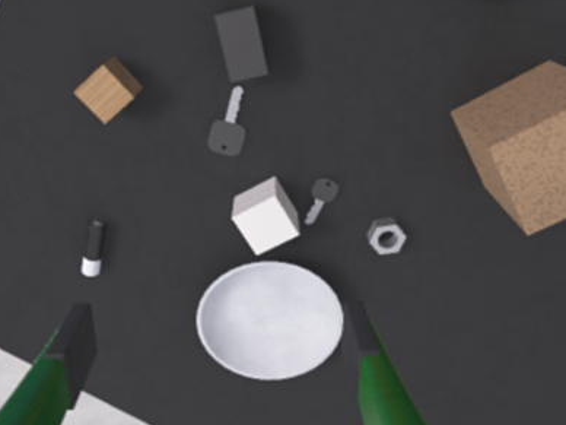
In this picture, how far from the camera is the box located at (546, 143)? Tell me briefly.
Its depth is about 33.9 cm.
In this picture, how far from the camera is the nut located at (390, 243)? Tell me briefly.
Its depth is about 45.5 cm.
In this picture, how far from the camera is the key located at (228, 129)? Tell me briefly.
Its depth is about 40.9 cm.
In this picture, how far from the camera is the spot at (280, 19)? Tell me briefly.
Its depth is about 37.6 cm.
